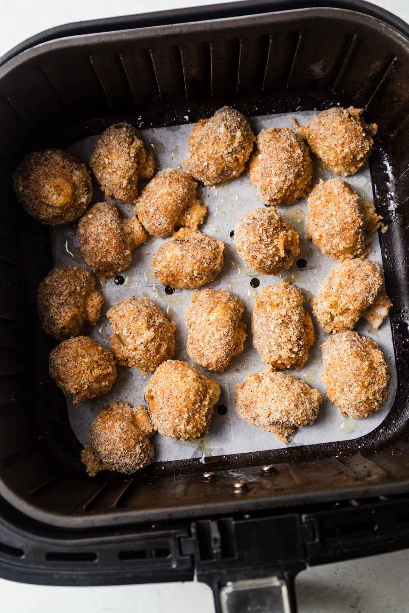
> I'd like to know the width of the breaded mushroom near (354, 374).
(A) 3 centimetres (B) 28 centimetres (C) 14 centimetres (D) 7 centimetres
(A)
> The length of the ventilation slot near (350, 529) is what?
2 centimetres
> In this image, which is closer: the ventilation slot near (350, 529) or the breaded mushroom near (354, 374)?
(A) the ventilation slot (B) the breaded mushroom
(A)
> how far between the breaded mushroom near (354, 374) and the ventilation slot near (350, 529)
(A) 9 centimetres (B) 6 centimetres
(A)
